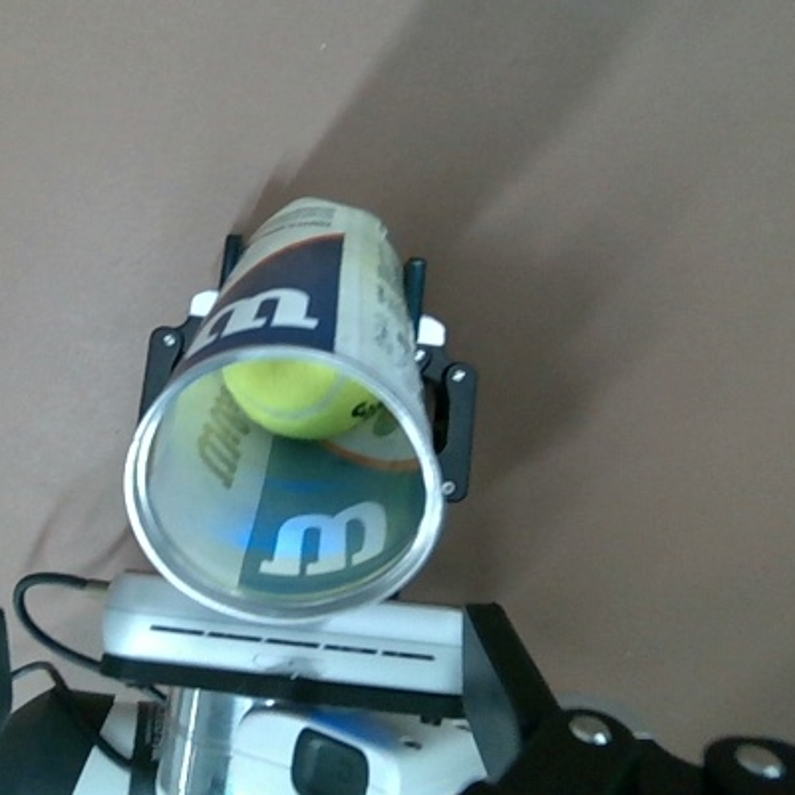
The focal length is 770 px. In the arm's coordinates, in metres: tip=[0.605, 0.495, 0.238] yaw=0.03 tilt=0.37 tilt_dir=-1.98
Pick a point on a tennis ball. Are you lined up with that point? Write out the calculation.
Tennis ball: pixel (285, 400)
Spot straight below the gripper: (294, 407)
Gap right in the picture ~ -0.003 m
Gap up in the picture ~ 0.002 m
Picture right, in the arm's axes = (cos(yaw), sin(yaw)) = (cos(0.03), sin(0.03)) = (1.000, 0.030)
Picture up, in the arm's axes = (-sin(yaw), cos(yaw)) = (-0.030, 1.000)
Move = gap right * picture right + gap up * picture up = -0.003 * (1.000, 0.030) + 0.002 * (-0.030, 1.000) = (-0.003, 0.002) m
New position = tip + move = (0.605, 0.495) + (-0.003, 0.002) = (0.602, 0.497) m
Distance to move = sqrt((-0.003)**2 + 0.002**2) = 0.004 m
Lined up (within 0.02 m)? 0.004 < 0.02, so yes
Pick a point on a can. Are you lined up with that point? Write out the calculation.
Can: pixel (275, 529)
Spot straight below the gripper: (294, 407)
Gap right in the picture ~ -0.002 m
Gap up in the picture ~ -0.021 m
Picture right, in the arm's axes = (cos(yaw), sin(yaw)) = (cos(0.03), sin(0.03)) = (1.000, 0.030)
Picture up, in the arm's axes = (-sin(yaw), cos(yaw)) = (-0.030, 1.000)
Move = gap right * picture right + gap up * picture up = -0.002 * (1.000, 0.030) + (-0.021) * (-0.030, 1.000) = (-0.001, -0.021) m
New position = tip + move = (0.605, 0.495) + (-0.001, -0.021) = (0.604, 0.474) m
Distance to move = sqrt((-0.001)**2 + (-0.021)**2) = 0.021 m
Lined up (within 0.02 m)? 0.021 >= 0.02, so no
